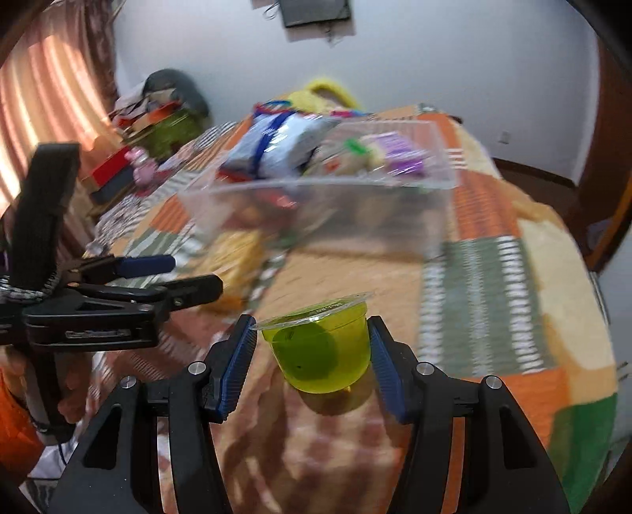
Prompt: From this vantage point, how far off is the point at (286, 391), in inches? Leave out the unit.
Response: 5.2

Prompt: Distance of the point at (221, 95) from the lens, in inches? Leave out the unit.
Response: 54.2

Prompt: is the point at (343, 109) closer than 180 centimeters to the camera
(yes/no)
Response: Yes

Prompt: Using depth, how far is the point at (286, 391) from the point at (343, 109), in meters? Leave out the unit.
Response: 0.878

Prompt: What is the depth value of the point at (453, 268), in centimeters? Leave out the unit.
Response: 16.6

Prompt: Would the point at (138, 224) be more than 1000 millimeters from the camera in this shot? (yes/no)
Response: No

